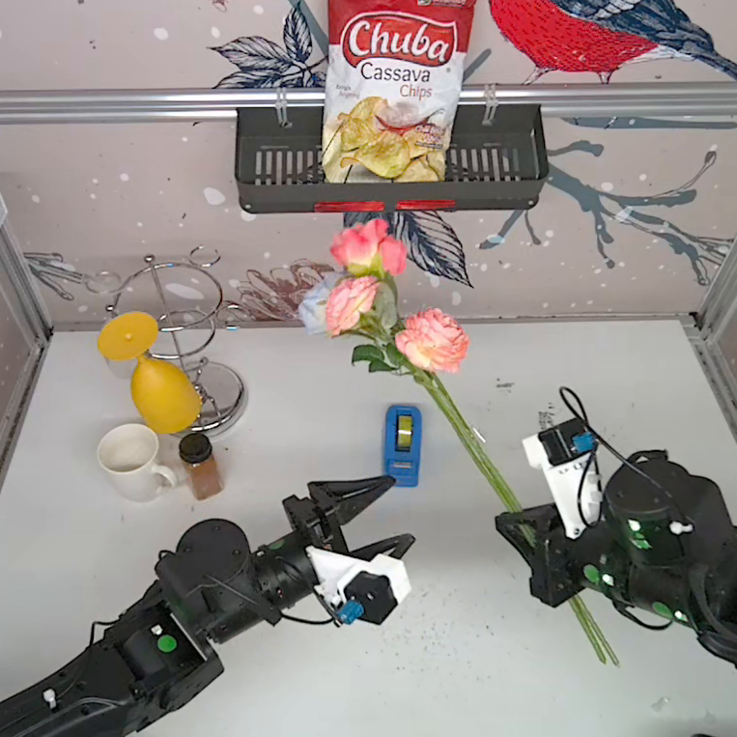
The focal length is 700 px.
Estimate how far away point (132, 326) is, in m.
0.874
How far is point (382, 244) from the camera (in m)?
0.792
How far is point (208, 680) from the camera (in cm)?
58.2
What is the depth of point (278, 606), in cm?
60.7
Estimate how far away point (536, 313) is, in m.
1.279
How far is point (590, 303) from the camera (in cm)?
126.5
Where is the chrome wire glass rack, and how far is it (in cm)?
(182, 291), 122.5 cm
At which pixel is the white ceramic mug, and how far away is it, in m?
(128, 453), 0.991 m
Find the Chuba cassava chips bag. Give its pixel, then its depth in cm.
(392, 91), 86.3 cm
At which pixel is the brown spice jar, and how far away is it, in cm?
(195, 449), 94.8 cm
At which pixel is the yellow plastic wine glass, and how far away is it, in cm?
(163, 397), 92.1 cm
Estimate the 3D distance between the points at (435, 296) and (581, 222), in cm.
26.8
